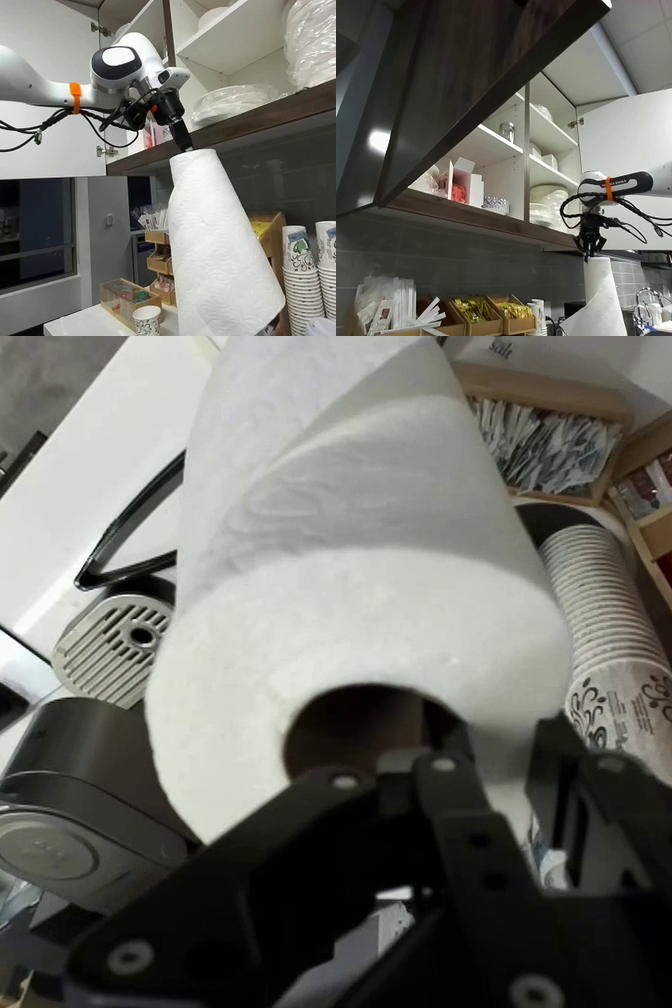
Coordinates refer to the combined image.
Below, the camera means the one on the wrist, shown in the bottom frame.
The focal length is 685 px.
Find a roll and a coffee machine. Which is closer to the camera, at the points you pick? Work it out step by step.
Roll: at (357, 606), depth ~ 13.7 cm
Coffee machine: at (67, 822), depth ~ 54.2 cm
Compare the depths: 13.7 < 54.2
Answer: roll
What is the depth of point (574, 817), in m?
0.13
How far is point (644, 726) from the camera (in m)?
0.49
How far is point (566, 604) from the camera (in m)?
0.63
